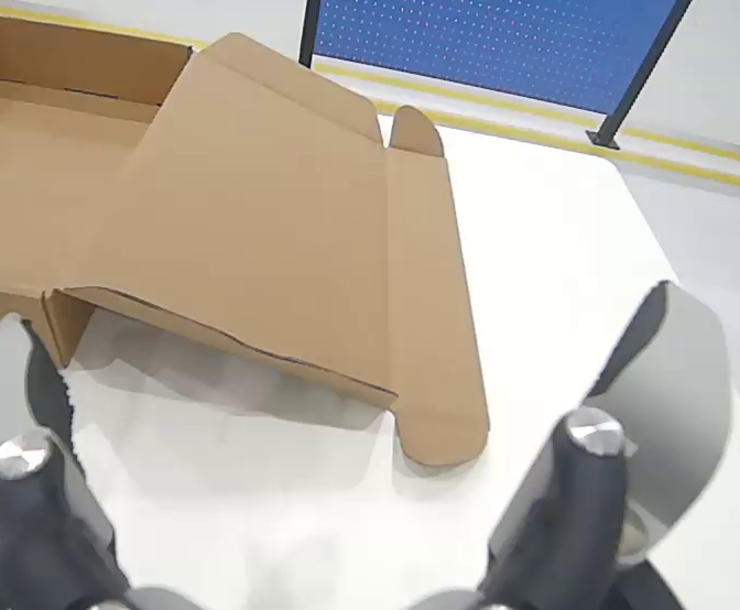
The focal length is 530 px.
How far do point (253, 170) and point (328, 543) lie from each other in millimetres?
265

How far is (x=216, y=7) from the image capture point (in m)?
2.121

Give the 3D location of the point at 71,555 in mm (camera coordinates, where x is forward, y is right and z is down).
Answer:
(67, -40, 34)

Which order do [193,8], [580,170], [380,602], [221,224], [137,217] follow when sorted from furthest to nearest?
[193,8]
[580,170]
[221,224]
[137,217]
[380,602]

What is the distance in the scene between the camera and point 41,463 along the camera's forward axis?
0.075 metres

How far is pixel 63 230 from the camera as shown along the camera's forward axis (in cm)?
36.5

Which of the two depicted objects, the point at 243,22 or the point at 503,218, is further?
the point at 243,22

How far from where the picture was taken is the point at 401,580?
0.268 meters

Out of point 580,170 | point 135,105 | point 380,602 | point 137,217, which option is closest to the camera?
point 380,602

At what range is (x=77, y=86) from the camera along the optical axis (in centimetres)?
48.3

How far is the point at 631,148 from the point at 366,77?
123.7cm

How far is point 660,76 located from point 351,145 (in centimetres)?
234.4

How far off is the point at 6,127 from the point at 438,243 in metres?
0.395

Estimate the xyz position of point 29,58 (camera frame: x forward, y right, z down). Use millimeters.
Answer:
(462, -327, -238)

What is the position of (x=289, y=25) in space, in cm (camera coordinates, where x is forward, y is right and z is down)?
(218.5, -33.8, -119.1)

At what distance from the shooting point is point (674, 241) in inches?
78.71

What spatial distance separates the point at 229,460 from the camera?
286 millimetres

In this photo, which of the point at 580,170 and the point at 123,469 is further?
the point at 580,170

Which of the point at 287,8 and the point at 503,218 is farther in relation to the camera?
the point at 287,8

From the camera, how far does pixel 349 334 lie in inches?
13.52

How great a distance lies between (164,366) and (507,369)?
22.9 cm

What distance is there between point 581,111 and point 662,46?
0.393 metres

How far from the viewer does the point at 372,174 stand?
0.478 m
